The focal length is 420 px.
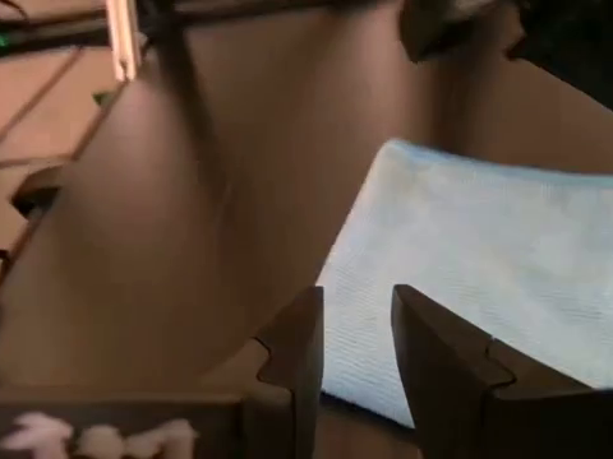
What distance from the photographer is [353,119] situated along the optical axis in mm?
298

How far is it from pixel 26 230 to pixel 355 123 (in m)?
0.233

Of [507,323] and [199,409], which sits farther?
[507,323]

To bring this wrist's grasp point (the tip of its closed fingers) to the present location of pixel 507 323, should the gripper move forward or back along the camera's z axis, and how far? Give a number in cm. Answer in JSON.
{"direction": "forward", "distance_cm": 6.6}

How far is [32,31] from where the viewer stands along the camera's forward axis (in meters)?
0.501

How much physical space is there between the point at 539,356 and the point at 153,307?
179mm

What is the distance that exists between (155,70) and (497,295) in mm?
375

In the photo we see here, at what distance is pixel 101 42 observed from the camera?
486 millimetres

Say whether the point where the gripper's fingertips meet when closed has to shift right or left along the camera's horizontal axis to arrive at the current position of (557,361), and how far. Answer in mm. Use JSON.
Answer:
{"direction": "right", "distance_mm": 86}

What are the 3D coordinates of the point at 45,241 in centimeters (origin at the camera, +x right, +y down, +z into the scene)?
(-16.4, 0.8, 26.3)

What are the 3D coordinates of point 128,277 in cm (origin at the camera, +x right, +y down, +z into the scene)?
(-9.8, 2.6, 23.1)

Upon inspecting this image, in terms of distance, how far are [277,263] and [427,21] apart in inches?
5.16

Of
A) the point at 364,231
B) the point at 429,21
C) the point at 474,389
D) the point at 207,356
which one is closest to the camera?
the point at 474,389

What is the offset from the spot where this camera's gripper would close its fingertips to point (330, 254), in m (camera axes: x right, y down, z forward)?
(-0.001, -0.006, 0.108)

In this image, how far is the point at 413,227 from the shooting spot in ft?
0.721

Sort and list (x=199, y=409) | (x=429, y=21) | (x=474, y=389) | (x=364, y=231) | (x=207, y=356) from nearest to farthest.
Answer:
(x=199, y=409), (x=474, y=389), (x=429, y=21), (x=207, y=356), (x=364, y=231)

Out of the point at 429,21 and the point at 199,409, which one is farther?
the point at 429,21

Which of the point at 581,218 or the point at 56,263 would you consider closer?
the point at 581,218

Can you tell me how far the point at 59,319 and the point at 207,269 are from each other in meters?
0.081

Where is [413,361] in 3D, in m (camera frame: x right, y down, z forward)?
(0.022, 0.028, 0.086)

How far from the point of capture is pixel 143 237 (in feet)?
0.820

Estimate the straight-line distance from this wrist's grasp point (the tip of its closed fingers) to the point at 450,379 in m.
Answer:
0.042

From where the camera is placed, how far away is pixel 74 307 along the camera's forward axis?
222mm

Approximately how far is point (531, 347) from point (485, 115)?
0.169 meters

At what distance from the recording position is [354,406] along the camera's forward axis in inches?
6.42

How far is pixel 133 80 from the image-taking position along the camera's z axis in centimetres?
40.3

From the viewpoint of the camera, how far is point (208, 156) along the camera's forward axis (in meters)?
0.296
